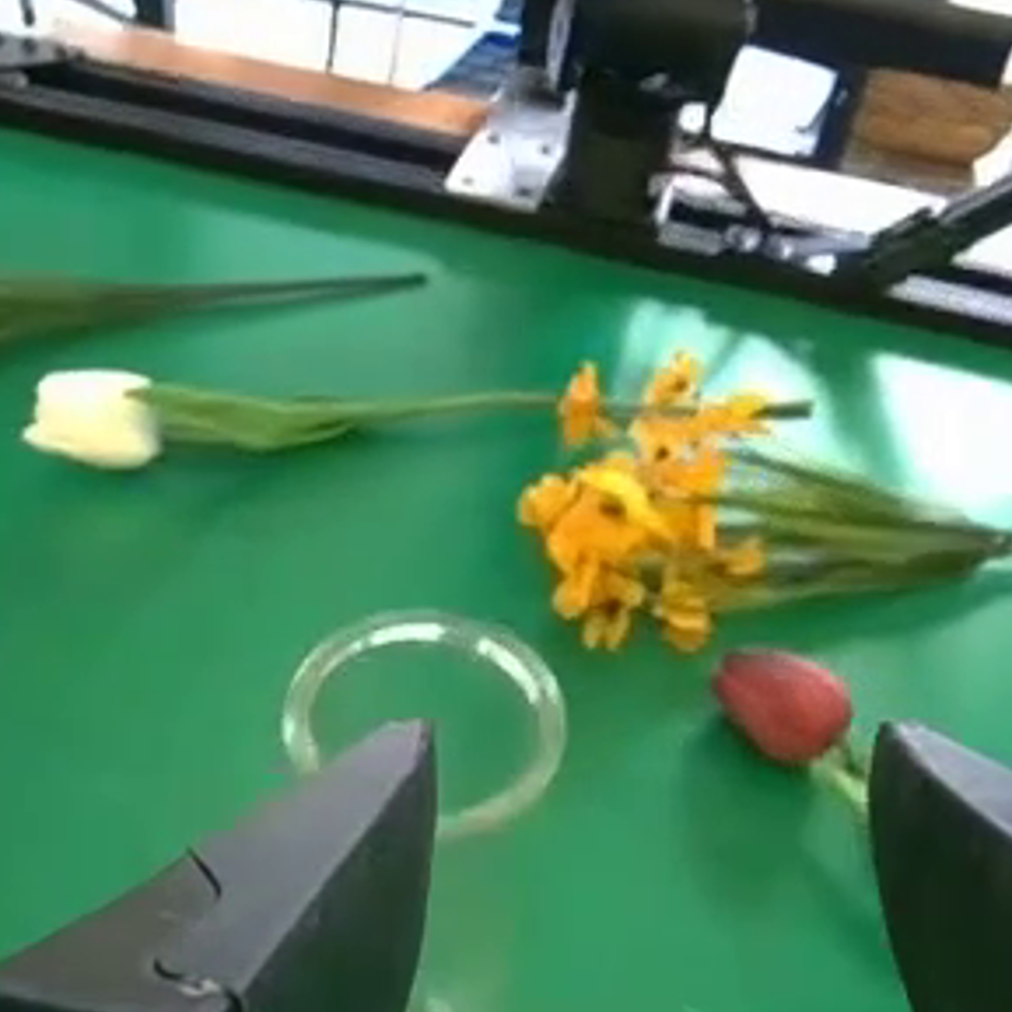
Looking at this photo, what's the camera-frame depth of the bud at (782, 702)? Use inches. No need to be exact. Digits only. 14
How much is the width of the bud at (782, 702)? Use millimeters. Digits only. 43
